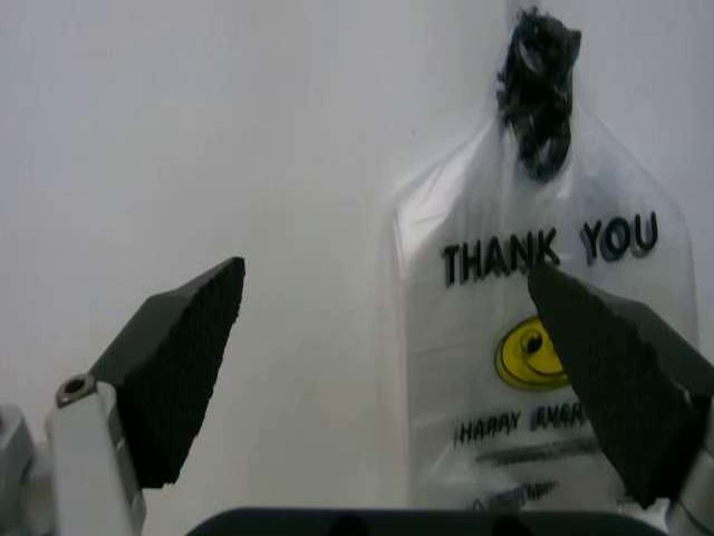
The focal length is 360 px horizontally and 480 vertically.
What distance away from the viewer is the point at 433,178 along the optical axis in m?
0.37

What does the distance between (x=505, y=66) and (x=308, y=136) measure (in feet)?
0.70

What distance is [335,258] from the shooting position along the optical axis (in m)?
0.38

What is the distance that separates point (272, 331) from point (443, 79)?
267mm

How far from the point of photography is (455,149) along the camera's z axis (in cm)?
38.2

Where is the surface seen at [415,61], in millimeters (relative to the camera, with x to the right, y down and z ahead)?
(64, -162, 375)

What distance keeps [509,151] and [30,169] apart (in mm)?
459

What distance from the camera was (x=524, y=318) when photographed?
38.7 centimetres

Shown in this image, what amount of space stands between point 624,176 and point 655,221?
0.05m

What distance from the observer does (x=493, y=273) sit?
15.02 inches

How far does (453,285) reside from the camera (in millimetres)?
367

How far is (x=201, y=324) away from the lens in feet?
0.32

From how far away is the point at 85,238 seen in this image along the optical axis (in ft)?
1.11

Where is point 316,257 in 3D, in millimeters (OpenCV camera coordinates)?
(-39, -10, 375)

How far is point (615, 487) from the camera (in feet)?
1.30

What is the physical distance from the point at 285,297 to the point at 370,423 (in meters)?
0.14

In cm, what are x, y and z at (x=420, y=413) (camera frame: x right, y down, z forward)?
(6.8, 11.1, 37.3)

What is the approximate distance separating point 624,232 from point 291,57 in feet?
1.22
